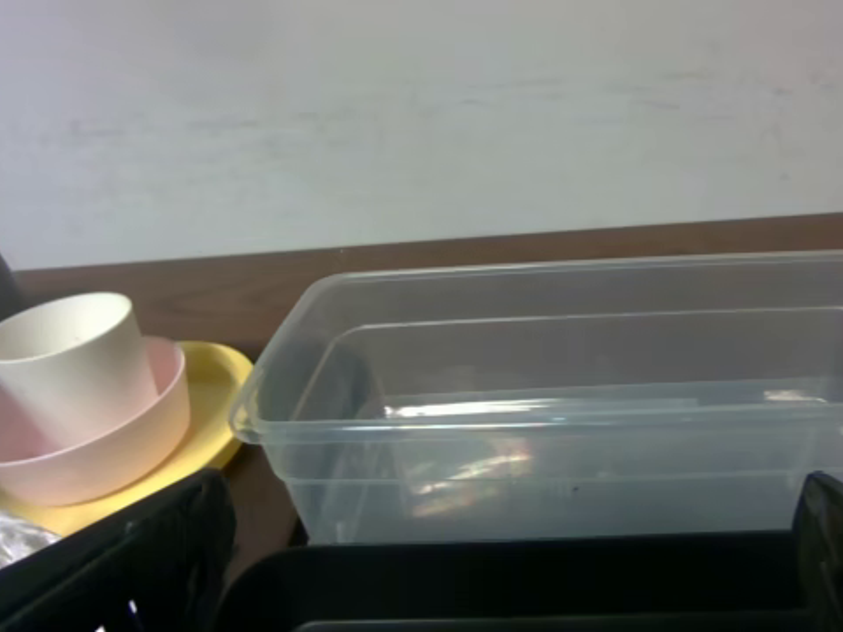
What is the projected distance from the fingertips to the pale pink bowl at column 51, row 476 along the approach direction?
156 millimetres
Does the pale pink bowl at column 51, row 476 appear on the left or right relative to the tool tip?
left
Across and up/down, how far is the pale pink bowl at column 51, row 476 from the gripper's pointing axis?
left by 235 millimetres, down by 126 millimetres
